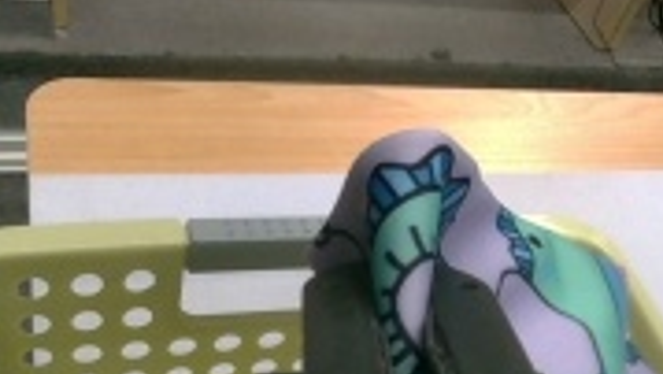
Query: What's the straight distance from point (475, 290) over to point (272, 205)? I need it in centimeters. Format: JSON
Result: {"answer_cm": 26.4}
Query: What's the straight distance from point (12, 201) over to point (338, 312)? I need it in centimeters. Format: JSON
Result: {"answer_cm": 114.2}
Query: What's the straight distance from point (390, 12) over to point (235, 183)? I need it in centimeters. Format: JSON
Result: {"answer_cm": 141.5}
